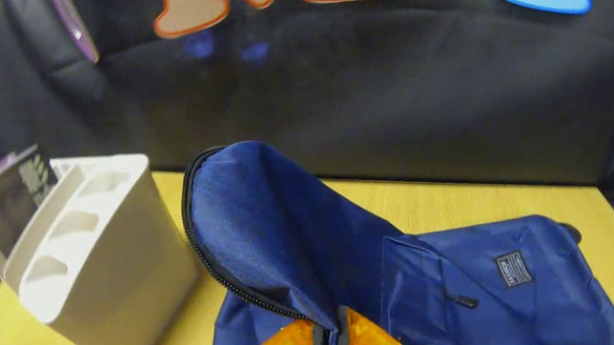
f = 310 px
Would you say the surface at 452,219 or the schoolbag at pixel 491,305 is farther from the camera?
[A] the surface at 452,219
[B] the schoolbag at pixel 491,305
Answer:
A
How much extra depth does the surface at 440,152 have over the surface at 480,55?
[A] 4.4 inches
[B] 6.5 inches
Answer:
A
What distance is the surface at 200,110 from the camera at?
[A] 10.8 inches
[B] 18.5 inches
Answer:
B
